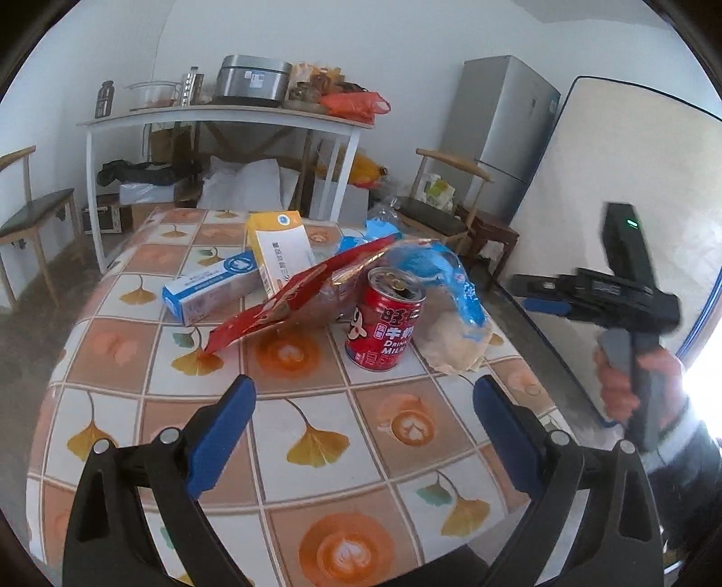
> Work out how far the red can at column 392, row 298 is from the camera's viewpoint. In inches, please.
Around 9.4 in.
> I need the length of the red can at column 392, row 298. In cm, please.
About 10.4 cm.
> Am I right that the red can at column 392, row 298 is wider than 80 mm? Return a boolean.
false
